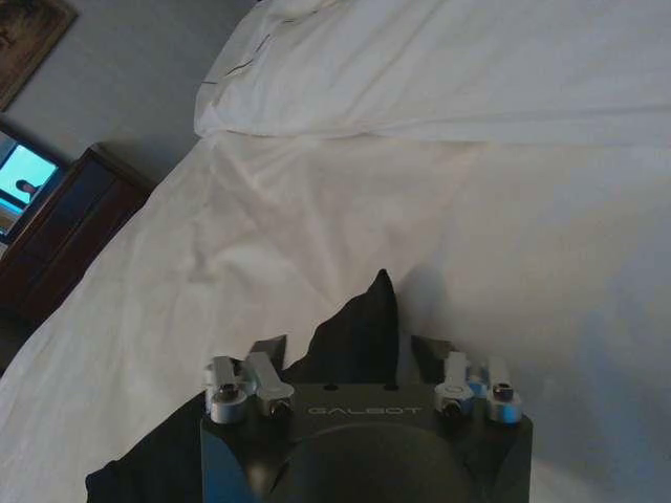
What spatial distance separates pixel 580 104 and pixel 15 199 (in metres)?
3.45

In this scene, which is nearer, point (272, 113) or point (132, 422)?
point (132, 422)

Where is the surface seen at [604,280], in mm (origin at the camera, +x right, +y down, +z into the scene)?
(112, 10, 167)

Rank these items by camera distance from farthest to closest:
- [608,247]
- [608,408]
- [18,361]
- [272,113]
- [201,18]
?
[201,18]
[18,361]
[272,113]
[608,247]
[608,408]

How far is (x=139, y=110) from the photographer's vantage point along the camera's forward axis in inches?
115.65

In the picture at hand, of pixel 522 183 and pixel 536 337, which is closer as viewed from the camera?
pixel 536 337

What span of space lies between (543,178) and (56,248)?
2973 millimetres

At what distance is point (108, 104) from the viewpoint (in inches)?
112.12

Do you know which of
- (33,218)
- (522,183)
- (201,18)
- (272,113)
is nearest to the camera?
(522,183)

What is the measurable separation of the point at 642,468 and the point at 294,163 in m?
0.44

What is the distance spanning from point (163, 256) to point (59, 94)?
2.80 metres

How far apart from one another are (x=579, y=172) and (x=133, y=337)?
54.4cm

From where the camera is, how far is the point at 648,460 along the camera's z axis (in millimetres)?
130

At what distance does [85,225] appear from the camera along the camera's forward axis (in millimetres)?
2586

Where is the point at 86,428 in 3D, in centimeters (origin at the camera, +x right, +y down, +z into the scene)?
(-29.8, 21.1, 49.8)

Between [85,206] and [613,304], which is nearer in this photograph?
[613,304]

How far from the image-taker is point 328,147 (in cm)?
45.8

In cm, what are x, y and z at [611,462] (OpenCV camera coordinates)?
(9.4, 6.9, 13.6)

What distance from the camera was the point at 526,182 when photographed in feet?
0.73

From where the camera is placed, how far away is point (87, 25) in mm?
2671

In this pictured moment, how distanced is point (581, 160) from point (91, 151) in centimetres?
283.4

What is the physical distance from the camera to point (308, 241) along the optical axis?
378 millimetres

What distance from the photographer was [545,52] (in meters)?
0.20
